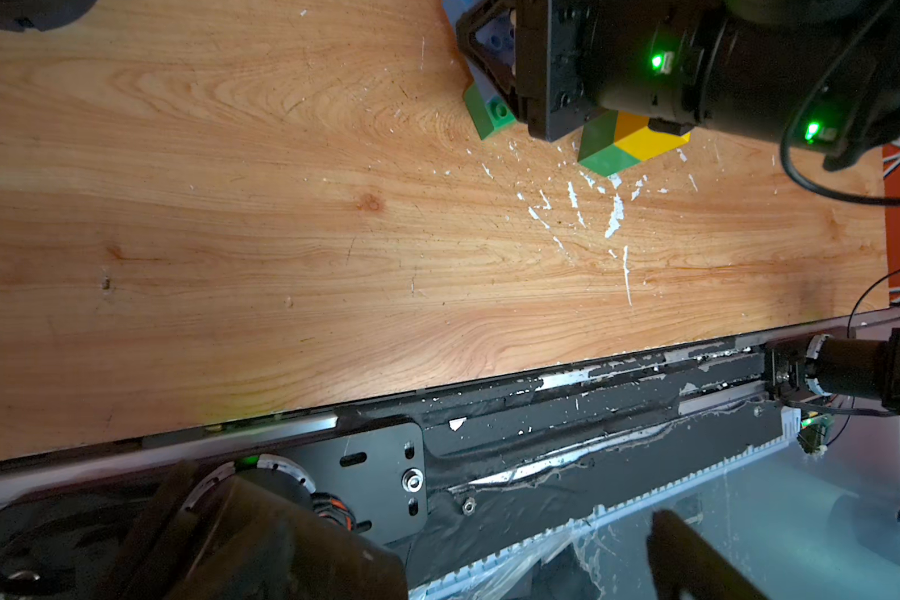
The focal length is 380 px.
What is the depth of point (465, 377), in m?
0.267
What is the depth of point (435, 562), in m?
0.257
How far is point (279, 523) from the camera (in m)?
0.092
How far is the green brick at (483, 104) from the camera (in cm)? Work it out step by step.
Physical span ≈ 3.6 cm
Edge pixels: (472, 83), (499, 131)
Span in the image = sqrt((499 - 472)^2 + (131 - 83)^2) = 55 px
Depth = focal length * physical span / span in the image = 380 * 3.6 / 55 = 24.9 cm
